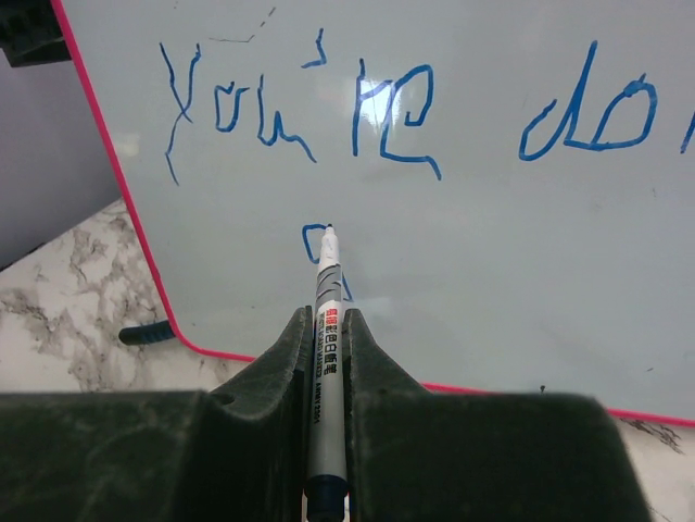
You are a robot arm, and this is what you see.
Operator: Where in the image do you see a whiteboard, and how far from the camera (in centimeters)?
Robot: (510, 261), 24 centimeters
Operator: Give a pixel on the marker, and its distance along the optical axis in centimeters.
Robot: (326, 315), 14 centimeters
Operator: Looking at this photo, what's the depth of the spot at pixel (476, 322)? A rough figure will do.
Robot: ~26 centimeters.
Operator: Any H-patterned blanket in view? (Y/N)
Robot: N.
